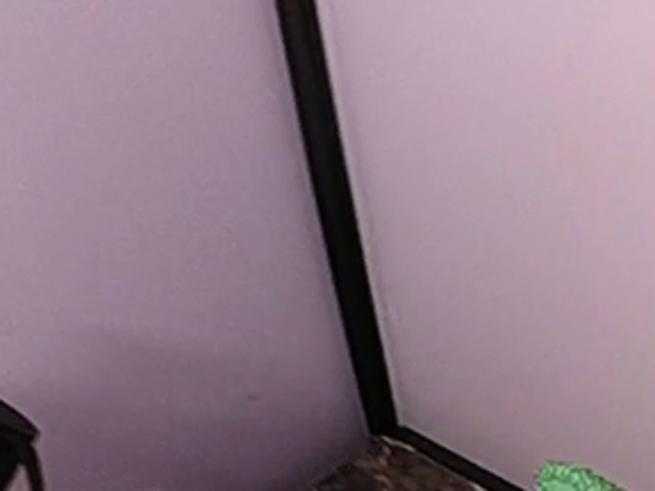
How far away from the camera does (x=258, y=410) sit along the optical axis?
85.4cm

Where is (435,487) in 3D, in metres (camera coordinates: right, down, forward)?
(0.115, 0.263, 0.814)

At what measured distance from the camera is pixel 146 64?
698 mm

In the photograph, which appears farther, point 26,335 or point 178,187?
point 178,187

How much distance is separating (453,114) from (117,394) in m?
0.41

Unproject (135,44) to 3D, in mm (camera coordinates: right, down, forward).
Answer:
(-177, -184, 686)

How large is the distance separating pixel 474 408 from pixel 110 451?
0.39 m

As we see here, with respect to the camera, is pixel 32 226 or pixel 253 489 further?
pixel 253 489

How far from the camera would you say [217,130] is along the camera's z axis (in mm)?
759

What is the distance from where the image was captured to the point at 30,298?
671 mm

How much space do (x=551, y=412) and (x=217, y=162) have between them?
1.337 ft

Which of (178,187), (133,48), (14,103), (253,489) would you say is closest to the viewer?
(14,103)

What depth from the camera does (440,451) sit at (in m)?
0.88

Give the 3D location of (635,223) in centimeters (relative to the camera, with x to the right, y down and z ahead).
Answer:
(23.1, -2.0, 55.6)

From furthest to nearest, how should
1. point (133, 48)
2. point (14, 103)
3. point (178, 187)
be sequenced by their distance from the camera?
point (178, 187) → point (133, 48) → point (14, 103)

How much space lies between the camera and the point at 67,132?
66.5 centimetres

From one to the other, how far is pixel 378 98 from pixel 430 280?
0.19 metres

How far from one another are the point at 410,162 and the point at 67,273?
336 millimetres

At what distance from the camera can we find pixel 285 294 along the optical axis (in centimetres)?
84.8

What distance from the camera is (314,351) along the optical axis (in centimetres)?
89.0

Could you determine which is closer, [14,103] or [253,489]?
[14,103]

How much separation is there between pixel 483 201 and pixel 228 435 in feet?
1.25

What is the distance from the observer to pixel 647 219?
0.55 metres
